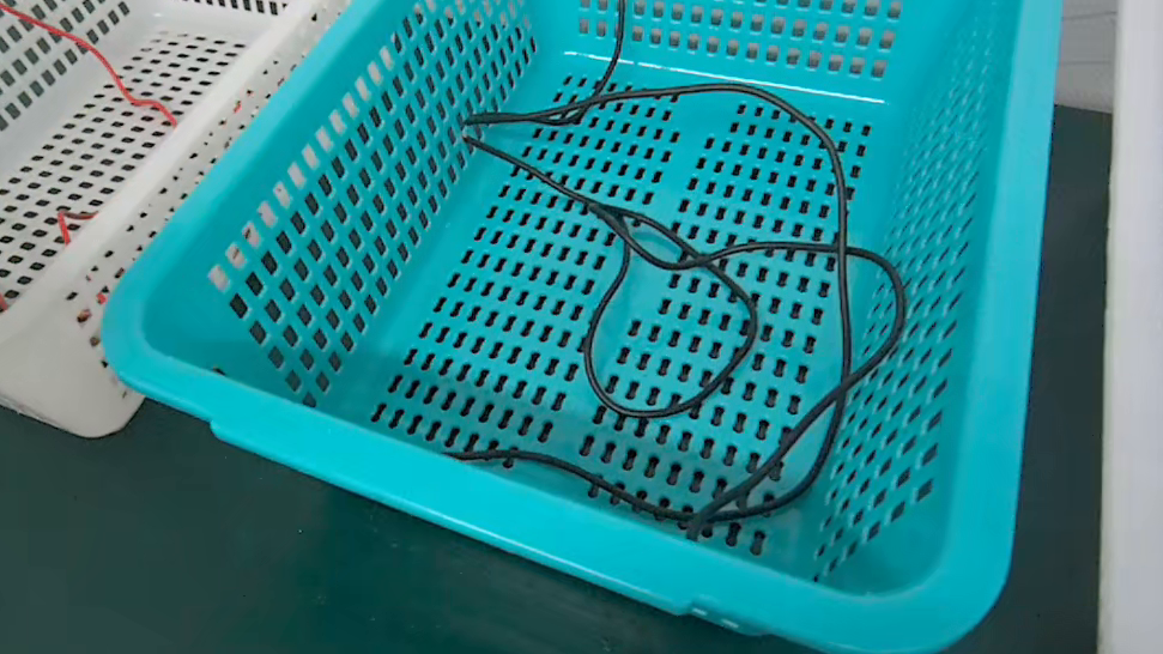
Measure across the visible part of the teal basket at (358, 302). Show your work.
Real size ≈ 25.9 cm
Edge pixels: (204, 185), (1038, 265)
Size in pixels = √((1038 - 204)² + (265 - 185)²) = 838 px
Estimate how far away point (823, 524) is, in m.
0.284
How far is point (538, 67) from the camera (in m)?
0.462
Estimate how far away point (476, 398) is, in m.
0.347
